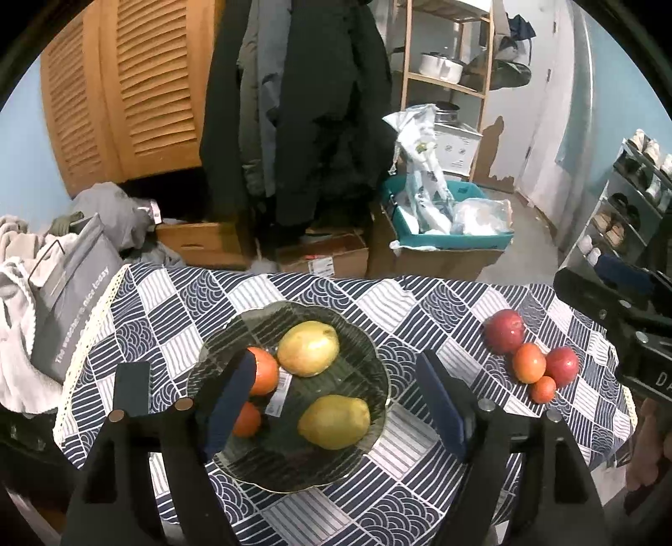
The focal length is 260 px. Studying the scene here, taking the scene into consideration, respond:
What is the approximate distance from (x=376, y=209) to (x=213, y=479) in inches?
28.56

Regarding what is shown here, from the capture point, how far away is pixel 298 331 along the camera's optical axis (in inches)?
12.12

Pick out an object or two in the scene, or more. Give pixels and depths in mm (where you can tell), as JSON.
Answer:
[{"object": "grey bag", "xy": [72, 303]}, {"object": "dark glass plate", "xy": [361, 349]}, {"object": "teal bin", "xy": [454, 242], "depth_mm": 577}]

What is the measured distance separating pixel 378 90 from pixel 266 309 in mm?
545

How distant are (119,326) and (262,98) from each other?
522 mm

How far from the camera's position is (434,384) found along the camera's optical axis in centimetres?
9.0

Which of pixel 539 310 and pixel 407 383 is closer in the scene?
pixel 407 383

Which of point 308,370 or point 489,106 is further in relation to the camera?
point 489,106

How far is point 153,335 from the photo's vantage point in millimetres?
346

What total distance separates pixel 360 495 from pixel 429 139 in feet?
2.51

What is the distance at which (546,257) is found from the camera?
3.707 ft

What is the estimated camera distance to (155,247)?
2.409 feet

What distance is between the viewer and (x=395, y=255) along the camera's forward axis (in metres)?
0.63

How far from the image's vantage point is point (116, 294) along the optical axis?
367 mm

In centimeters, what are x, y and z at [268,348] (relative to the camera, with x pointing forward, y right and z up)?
(35.2, -9.4, -9.3)

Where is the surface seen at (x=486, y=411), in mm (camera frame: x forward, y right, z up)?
(67, 51, -43)

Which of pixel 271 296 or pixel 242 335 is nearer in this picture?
pixel 242 335

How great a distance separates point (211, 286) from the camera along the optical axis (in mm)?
395
